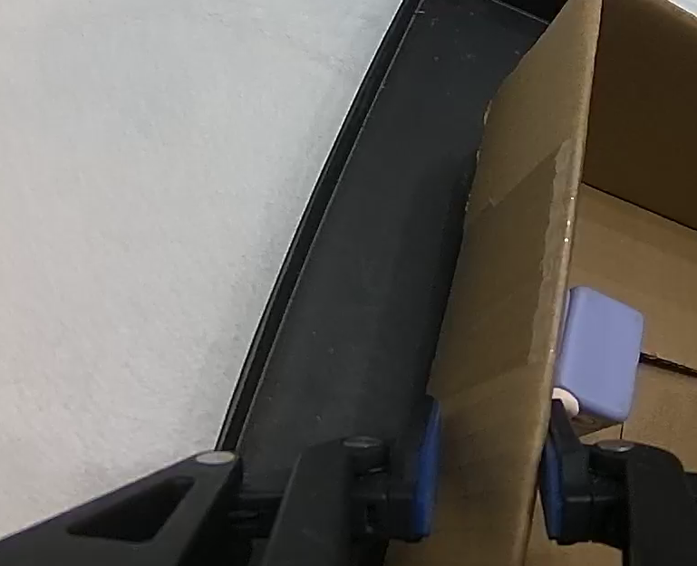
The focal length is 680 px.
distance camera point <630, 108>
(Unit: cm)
22.0 centimetres.
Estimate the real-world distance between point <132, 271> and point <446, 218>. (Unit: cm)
11.6 centimetres.
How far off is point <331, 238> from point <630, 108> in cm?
11.7 centimetres.
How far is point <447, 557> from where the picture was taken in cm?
13.4 centimetres.
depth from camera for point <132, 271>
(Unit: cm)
22.1 centimetres.
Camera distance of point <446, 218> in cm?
25.0 centimetres.
